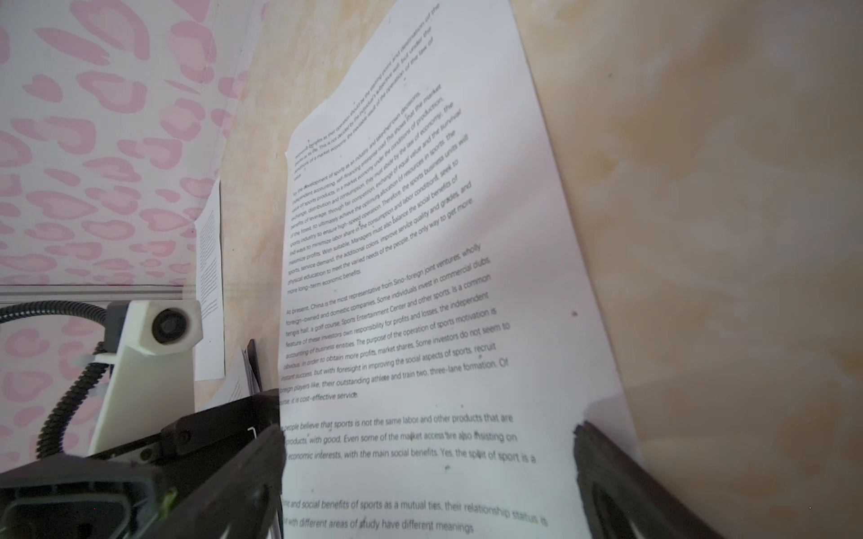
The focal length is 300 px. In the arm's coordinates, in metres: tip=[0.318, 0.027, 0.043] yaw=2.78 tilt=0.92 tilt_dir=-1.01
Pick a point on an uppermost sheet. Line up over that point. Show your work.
Uppermost sheet: pixel (447, 362)
Spot straight below the gripper: (488, 410)
Error right in the image ≈ -0.020 m
Error up in the image ≈ 0.014 m
Image right, in the arm's axes = (cos(yaw), sin(yaw)) = (cos(2.78), sin(2.78)) = (-0.935, 0.354)
Image up, in the arm's axes = (-sin(yaw), cos(yaw)) = (-0.354, -0.935)
Move = error right × image right + error up × image up = -0.020 × (-0.935, 0.354) + 0.014 × (-0.354, -0.935) = (0.014, -0.020) m
New position = tip + move = (0.318, 0.027) + (0.014, -0.020) = (0.332, 0.007) m
Length of the move = √(0.014² + (-0.020)²) = 0.024 m
Lined up before the move (within 0.02 m)? 0.024 ≥ 0.02, so no
